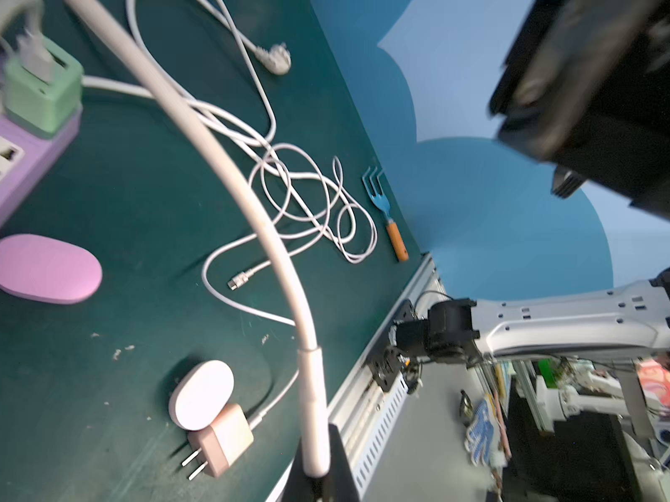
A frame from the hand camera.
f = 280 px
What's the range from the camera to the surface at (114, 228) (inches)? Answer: The surface at (114, 228) sits about 9.3 inches away.
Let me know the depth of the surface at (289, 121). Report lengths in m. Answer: It's 0.459 meters away.
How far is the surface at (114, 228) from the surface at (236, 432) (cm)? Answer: Close to 20.3 centimeters.
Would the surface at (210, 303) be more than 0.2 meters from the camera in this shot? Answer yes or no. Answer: Yes.
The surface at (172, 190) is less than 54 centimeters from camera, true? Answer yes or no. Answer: Yes.
